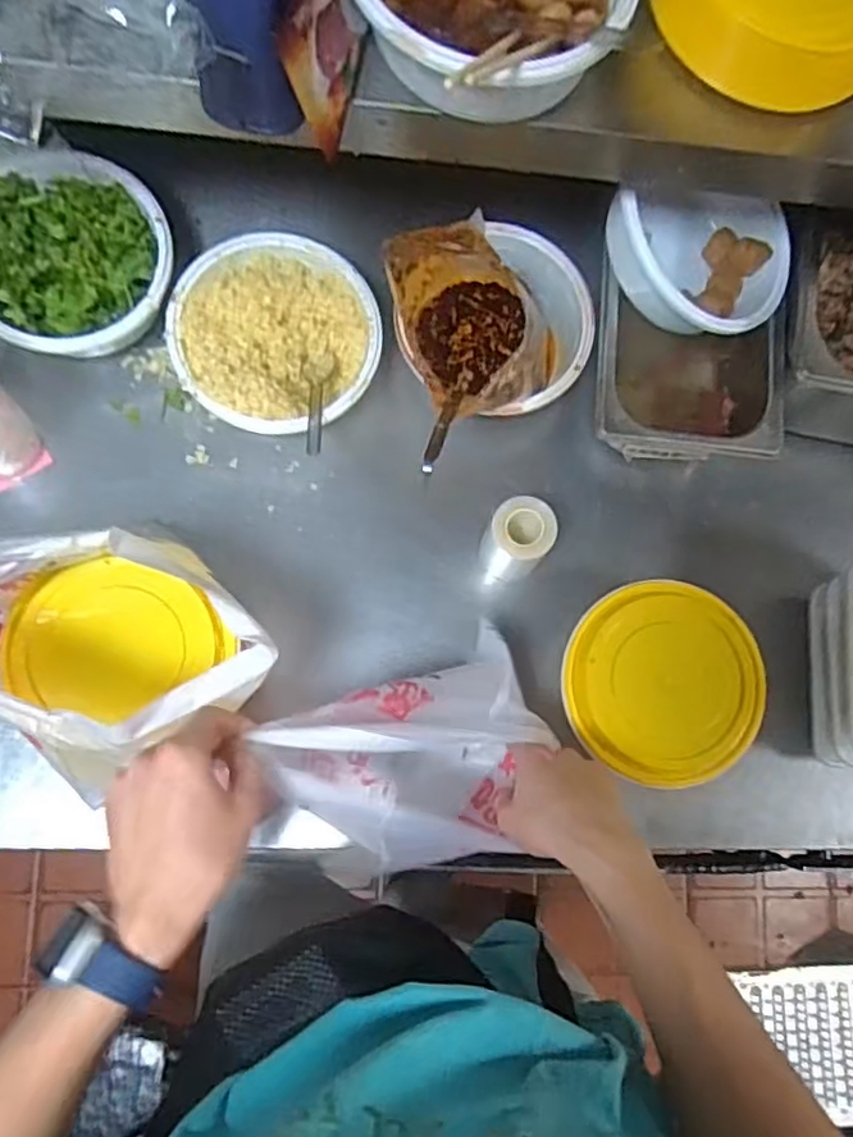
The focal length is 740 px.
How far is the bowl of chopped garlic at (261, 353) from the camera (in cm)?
63.7
